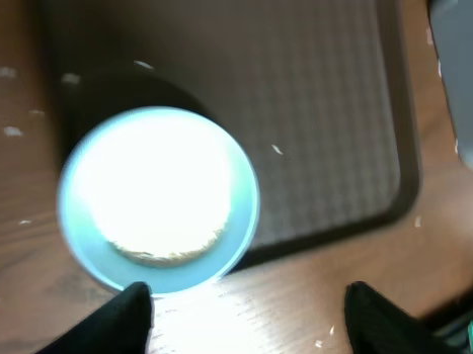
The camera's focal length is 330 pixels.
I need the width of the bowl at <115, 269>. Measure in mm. 121 mm.
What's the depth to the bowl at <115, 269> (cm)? 21.1 cm.
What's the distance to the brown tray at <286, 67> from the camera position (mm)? 279 mm.
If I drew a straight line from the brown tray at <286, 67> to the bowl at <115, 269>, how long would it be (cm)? 20.5 cm.
